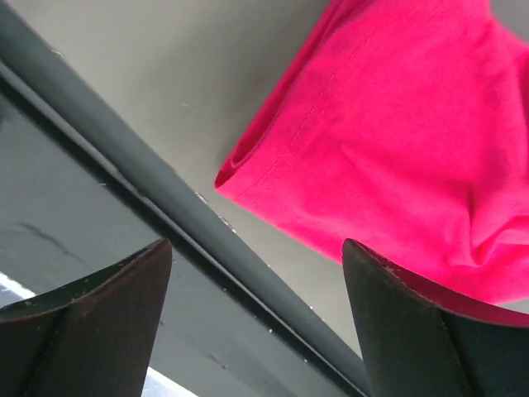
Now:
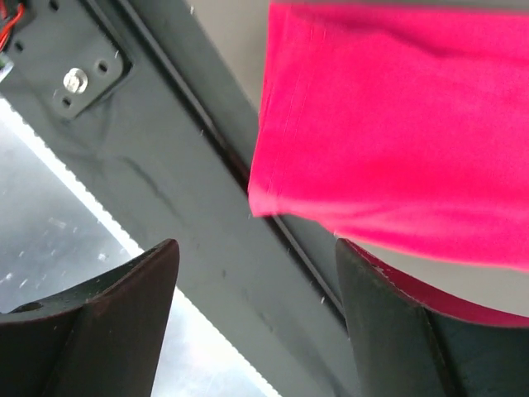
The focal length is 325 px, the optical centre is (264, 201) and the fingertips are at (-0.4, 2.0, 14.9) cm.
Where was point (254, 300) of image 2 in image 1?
[199, 343]
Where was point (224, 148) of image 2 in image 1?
[135, 193]
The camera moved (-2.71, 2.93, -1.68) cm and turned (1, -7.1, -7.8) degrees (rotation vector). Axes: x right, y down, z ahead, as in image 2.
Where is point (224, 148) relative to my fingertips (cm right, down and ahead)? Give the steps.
Match in image 1: (135, 193)
Lens distortion: small
With the camera's turn undone = (135, 193) rotated by (-1, 7.1, 7.8) degrees = (181, 185)
Disparity in x = 181 - 224 = -43 px
Pixels from centre = 181 - 264 = -83 px
Depth = (focal length * move right - pixels from centre * move ahead) / disparity = (325 * (-2.71) - (-83) * (-1.68)) / (-43) = (-880.75 - 139.44) / (-43) = -1020.19 / (-43) = 23.7 cm
Right of the camera = (x - centre x) * depth / focal length = (224 - 264) * 23.7 / 325 = -2.9 cm
Down from the camera = (y - centre y) * depth / focal length = (148 - 201) * 23.7 / 325 = -3.9 cm
Offset = (right, down, depth) - fingertips = (-2.9, -3.9, 23.7) - (-0.4, 2.0, 14.9) = (-2.5, -5.9, 8.8) cm
Between the fingers? no
